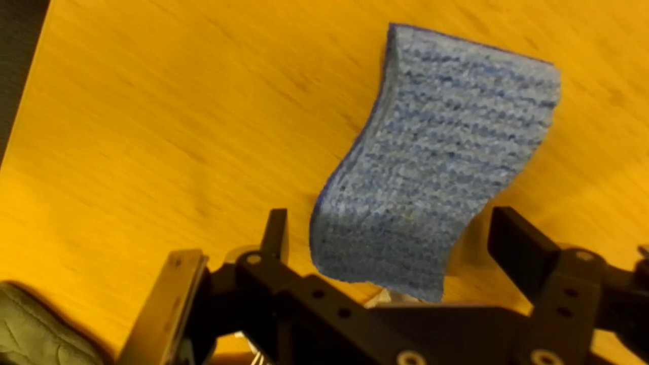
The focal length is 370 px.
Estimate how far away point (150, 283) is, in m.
0.21
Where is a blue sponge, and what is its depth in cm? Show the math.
Position in the image: (449, 140)
Endpoints: (382, 285), (482, 45)
Size in pixels = √((482 − 382)² + (285 − 45)²) = 260 px
Physical size ≈ 10.5 cm
Depth = focal length × physical size / size in pixels = 370 × 10.5 / 260 = 14.9 cm
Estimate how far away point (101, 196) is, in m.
0.18
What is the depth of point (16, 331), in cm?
20.7
